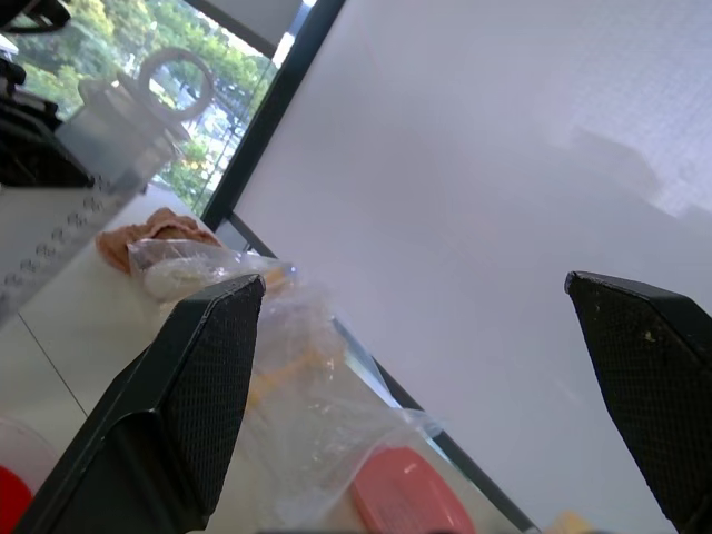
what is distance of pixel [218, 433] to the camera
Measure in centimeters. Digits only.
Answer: 7.5
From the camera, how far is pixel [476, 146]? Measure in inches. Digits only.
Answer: 25.6
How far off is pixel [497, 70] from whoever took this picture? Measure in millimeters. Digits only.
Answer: 634
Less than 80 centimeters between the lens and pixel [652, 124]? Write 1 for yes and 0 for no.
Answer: 1
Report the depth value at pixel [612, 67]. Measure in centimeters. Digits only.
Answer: 55.4
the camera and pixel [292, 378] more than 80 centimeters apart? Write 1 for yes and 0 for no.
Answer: 0
